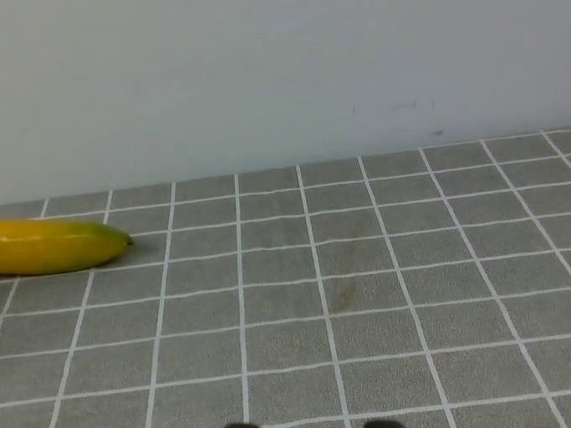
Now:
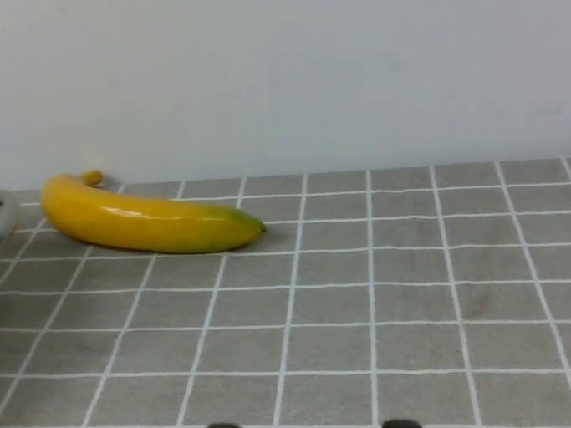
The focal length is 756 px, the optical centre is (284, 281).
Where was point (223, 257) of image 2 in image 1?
[90, 274]
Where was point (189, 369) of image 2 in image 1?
[55, 394]
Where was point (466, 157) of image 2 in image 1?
[329, 155]
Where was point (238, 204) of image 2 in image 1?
[105, 218]
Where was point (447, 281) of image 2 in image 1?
[314, 277]
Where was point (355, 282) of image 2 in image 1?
[225, 287]
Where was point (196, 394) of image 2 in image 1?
[63, 419]
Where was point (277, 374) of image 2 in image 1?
[147, 388]
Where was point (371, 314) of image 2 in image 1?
[241, 317]
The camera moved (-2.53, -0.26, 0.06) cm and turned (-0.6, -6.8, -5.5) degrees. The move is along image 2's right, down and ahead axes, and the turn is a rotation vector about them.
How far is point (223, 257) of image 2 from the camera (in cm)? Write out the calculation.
Match in image 1: (90, 274)
Lens distortion: small
With the camera's turn undone = (90, 274) rotated by (0.6, 6.8, 5.5) degrees = (185, 252)
Parallax in x = 185 - 223 = -38 px
Pixels from centre = 185 - 284 = -99 px
Depth = (focal length × move right - pixels from centre × move ahead) / parallax = (756 × (-2.53) - (-99) × 0.06) / (-38) = (-1912.68 - (-5.94)) / (-38) = -1906.74 / (-38) = 50.2 cm
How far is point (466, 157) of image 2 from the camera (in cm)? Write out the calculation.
Match in image 1: (329, 155)
Lens distortion: small
With the camera's turn undone = (329, 155) rotated by (0.6, 6.8, 5.5) degrees = (433, 154)
Parallax in x = 433 - 466 = -33 px
Pixels from centre = 433 - 284 = 149 px
Depth = (focal length × move right - pixels from centre × move ahead) / parallax = (756 × (-2.53) - 149 × 0.06) / (-33) = (-1912.68 - 8.94) / (-33) = -1921.62 / (-33) = 58.2 cm
